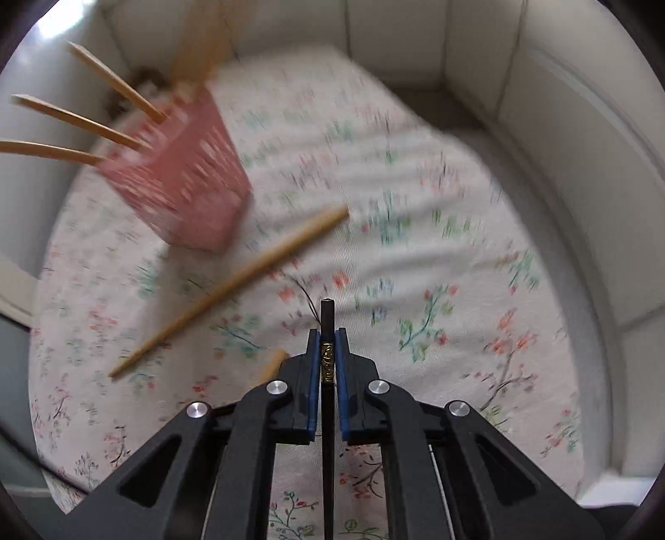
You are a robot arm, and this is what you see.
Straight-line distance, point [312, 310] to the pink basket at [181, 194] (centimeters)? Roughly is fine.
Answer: 11 centimeters
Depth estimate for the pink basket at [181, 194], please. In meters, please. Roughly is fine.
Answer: 0.13 meters
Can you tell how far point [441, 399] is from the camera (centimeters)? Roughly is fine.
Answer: 12 centimeters
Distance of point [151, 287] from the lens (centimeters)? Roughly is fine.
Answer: 17 centimeters
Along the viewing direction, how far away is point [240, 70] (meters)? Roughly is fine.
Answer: 0.35 meters
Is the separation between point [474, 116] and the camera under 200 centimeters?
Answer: Yep
